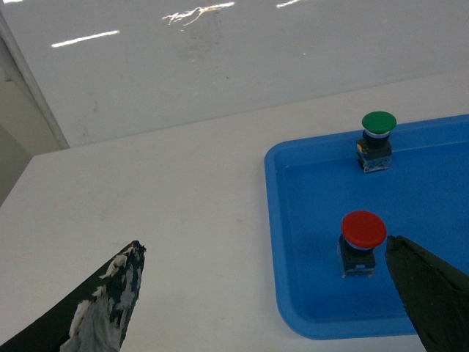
fingers to the green button at (378, 138) forward along the approach axis: 25.3 centimeters.
approach-axis distance from the gripper tips to the red button at (363, 240): 11.6 centimeters.
end effector lateral offset to the red button at (363, 240): Right: 9.6 centimeters.
the green button at (378, 138) left/right of gripper: Right.
